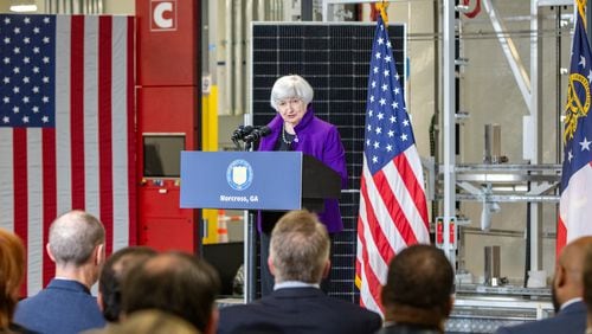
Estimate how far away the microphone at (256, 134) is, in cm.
871.7
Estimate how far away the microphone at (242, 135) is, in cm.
862.5
